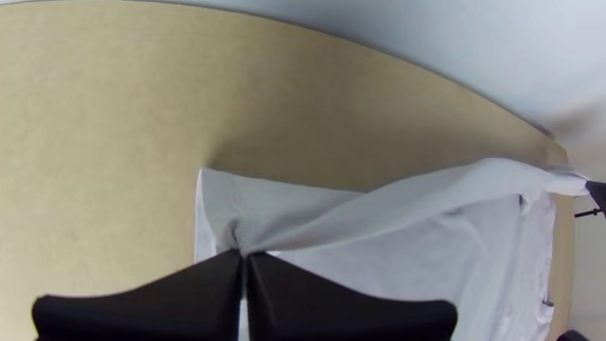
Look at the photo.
Input: Please report the distance between the lens and the spot at pixel (391, 7). Measure in m.
Output: Approximately 0.271 metres
Input: Please report the distance between the lens and the spot at pixel (454, 249). Measure in m.
Output: Approximately 0.283 metres
Input: Please report the distance between the lens and the spot at pixel (13, 304). Measure in m.
Output: Approximately 0.117 metres
Input: Please report the distance between the lens and the spot at pixel (134, 86). Measure in m.
Output: Approximately 0.188 metres
Input: Please report the distance between the lens and the spot at pixel (44, 104). Measure in m.
Output: Approximately 0.154 metres
